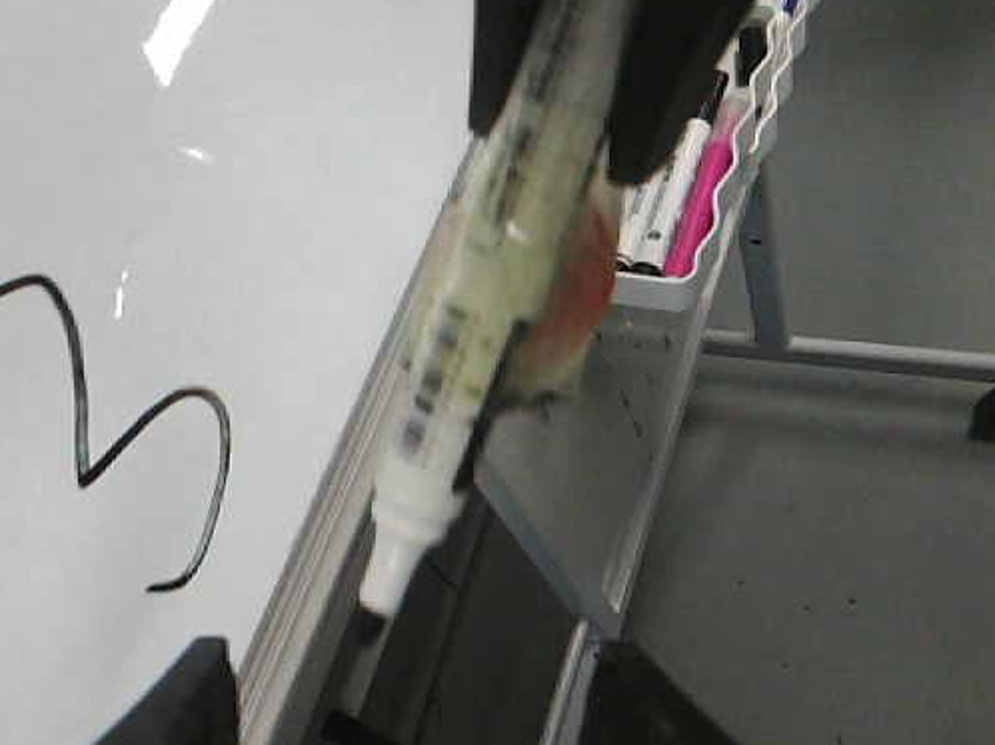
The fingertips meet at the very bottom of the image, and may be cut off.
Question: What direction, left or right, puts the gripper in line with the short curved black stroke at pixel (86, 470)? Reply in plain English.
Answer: Left, judging by the image.

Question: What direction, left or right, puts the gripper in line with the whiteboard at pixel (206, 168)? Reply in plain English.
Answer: Left, judging by the image.

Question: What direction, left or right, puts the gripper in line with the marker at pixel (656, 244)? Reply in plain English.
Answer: Right, judging by the image.

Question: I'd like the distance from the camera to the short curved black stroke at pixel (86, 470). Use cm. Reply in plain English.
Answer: 29.0 centimetres, roughly.

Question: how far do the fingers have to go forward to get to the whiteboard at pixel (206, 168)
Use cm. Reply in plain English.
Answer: Around 23.6 centimetres forward.

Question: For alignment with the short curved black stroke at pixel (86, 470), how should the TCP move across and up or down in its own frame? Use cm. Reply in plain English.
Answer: Go 9.2 centimetres left and 4.1 centimetres down.

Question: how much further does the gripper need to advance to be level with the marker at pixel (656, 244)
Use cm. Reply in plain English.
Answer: 41.7 centimetres from the fingertips.

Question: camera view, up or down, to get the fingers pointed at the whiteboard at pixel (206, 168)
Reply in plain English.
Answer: In the picture, up.

